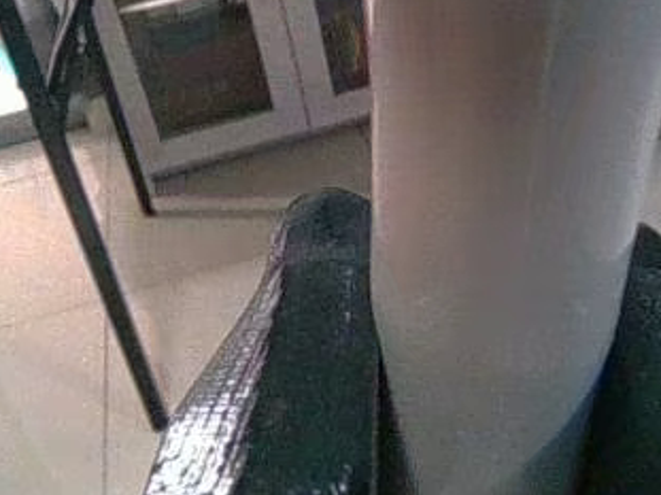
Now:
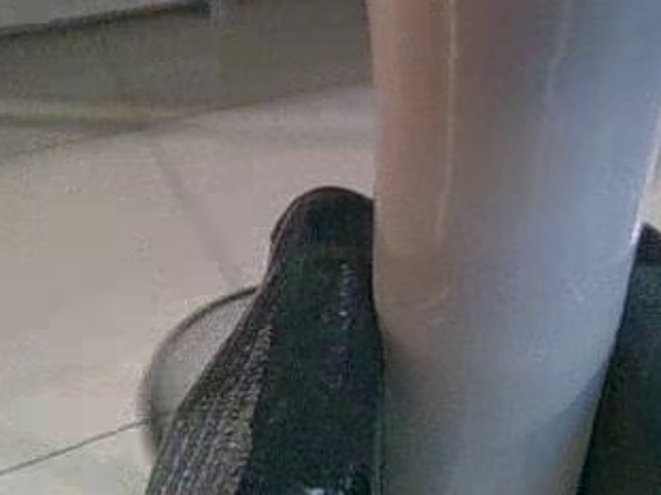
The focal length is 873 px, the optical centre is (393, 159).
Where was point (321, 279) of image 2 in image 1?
on the gripper
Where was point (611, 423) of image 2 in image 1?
on the gripper
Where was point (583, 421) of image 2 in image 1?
on the gripper
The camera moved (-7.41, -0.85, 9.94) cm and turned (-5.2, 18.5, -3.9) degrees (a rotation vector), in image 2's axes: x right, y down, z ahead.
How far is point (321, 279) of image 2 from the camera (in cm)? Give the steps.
Same point in image 1: it moves with the camera, so can't triangulate
Estimated depth ≈ 7.0 cm
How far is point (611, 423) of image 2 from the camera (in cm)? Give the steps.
Same point in image 1: it moves with the camera, so can't triangulate
Estimated depth ≈ 7.3 cm
